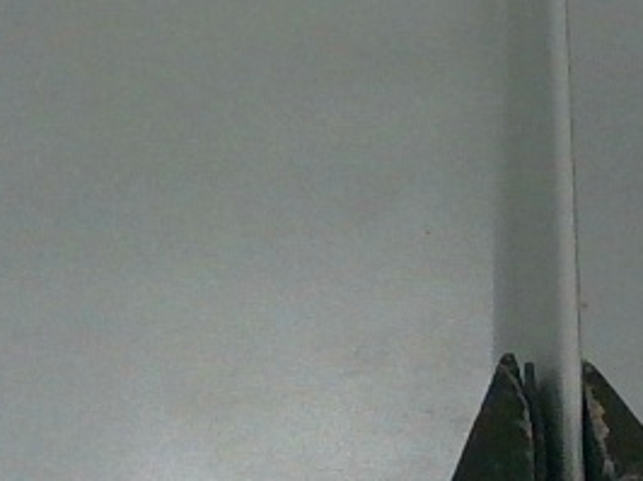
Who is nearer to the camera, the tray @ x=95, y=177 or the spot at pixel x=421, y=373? It looks like the spot at pixel x=421, y=373 is nearer.
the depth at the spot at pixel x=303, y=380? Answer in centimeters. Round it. 11 cm, roughly.
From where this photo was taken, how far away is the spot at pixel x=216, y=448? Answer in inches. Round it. 4 in or so.
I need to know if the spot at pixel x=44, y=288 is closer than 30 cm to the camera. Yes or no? yes
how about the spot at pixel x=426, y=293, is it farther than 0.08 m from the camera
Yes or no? yes
